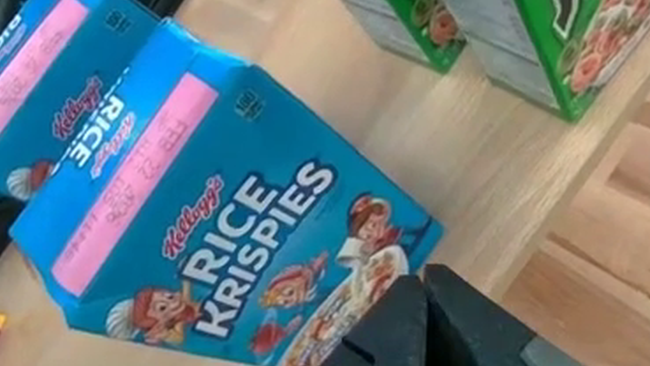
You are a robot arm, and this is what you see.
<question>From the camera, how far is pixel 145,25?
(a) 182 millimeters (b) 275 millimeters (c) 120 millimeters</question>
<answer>(a) 182 millimeters</answer>
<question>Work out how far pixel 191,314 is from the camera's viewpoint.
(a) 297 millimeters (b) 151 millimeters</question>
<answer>(b) 151 millimeters</answer>
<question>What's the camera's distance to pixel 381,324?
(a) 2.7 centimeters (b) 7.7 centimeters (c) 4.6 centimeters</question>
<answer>(b) 7.7 centimeters</answer>
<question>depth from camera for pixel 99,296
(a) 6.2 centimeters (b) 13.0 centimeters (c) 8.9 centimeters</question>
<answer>(b) 13.0 centimeters</answer>
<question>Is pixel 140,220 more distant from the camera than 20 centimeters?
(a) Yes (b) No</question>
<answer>(b) No</answer>
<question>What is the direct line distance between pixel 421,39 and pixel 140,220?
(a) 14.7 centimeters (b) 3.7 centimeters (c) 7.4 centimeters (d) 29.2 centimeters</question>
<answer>(a) 14.7 centimeters</answer>
